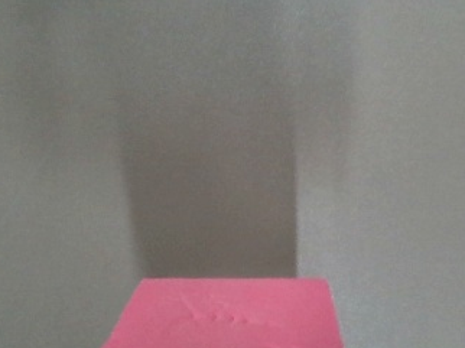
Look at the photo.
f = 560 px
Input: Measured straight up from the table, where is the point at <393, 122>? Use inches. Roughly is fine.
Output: Its height is 0in.
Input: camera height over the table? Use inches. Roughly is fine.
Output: The camera is at 9in.
